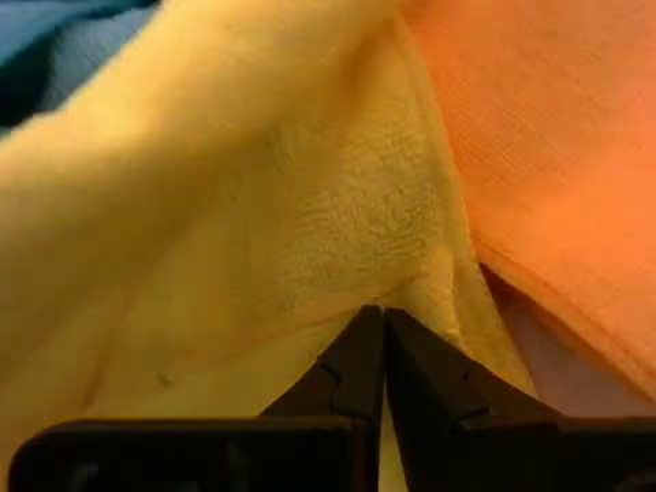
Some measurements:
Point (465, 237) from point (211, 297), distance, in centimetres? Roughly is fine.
Close to 6 centimetres.

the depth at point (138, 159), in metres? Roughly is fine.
The depth is 0.09 metres.

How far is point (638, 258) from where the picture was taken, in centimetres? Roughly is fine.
It's 8 centimetres away.

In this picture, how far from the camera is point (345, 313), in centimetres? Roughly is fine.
Somewhere near 10 centimetres.

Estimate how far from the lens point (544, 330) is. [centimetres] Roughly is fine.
Close to 10 centimetres.

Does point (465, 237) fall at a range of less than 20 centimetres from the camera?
yes

